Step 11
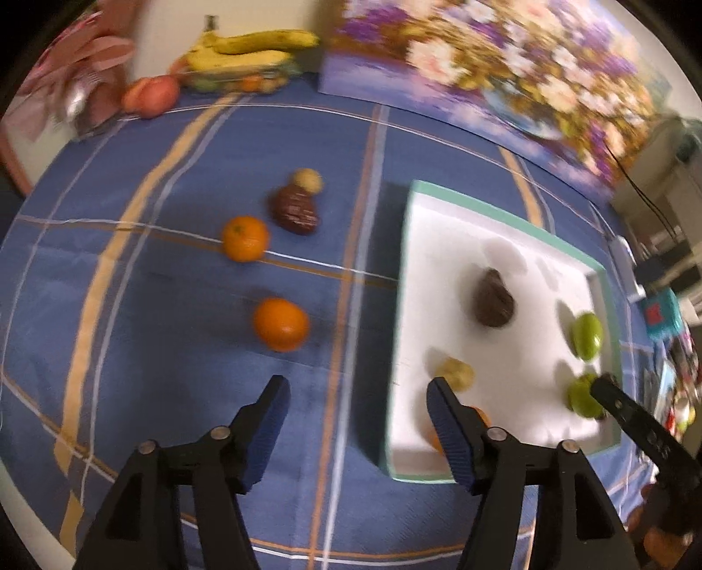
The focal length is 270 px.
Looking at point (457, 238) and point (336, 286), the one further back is point (457, 238).
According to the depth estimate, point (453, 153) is 0.284 m from the camera.
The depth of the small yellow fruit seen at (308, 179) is 0.207 m.
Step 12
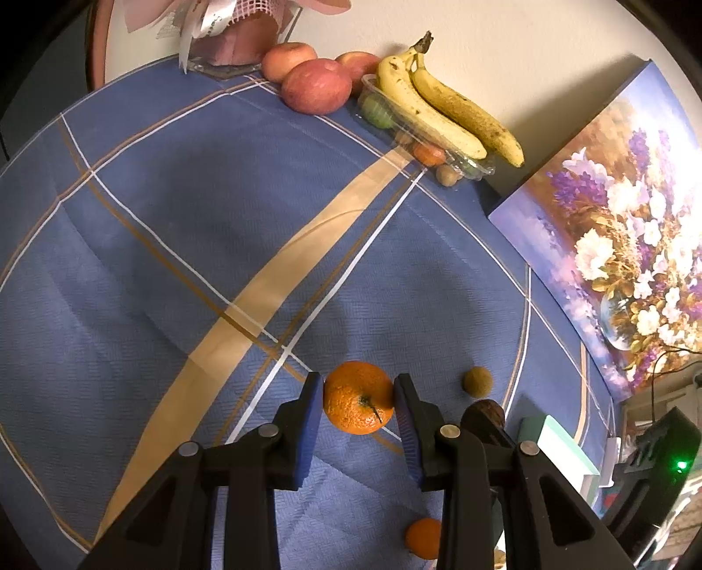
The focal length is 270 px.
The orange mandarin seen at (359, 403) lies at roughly 0.112 m from the camera.
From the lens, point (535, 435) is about 0.192 m away.
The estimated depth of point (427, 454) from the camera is 0.069 m.
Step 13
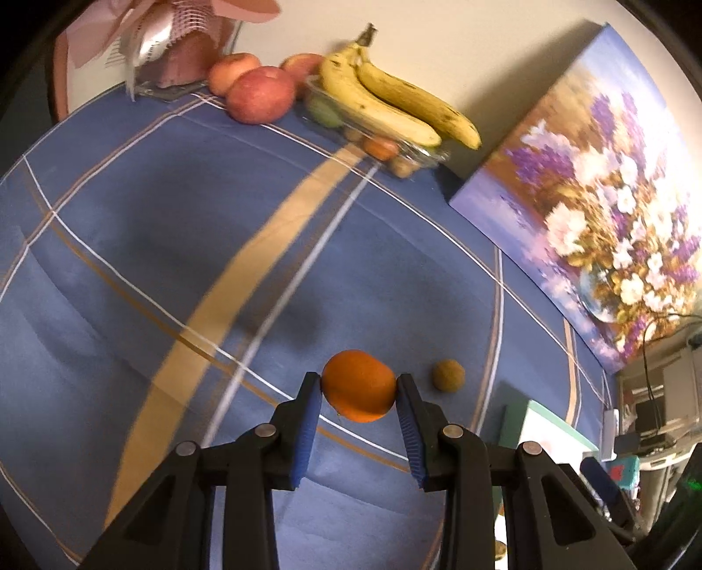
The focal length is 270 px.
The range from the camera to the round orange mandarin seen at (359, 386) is 0.104 m.
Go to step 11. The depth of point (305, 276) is 0.195 m.
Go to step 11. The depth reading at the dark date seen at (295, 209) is 0.189 m.
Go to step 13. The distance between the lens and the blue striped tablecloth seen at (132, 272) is 0.136 m.
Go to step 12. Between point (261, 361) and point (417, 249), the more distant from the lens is point (417, 249).
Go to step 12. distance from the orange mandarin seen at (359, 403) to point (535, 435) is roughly 0.204 m
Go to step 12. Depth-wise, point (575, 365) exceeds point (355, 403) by 0.196 m.
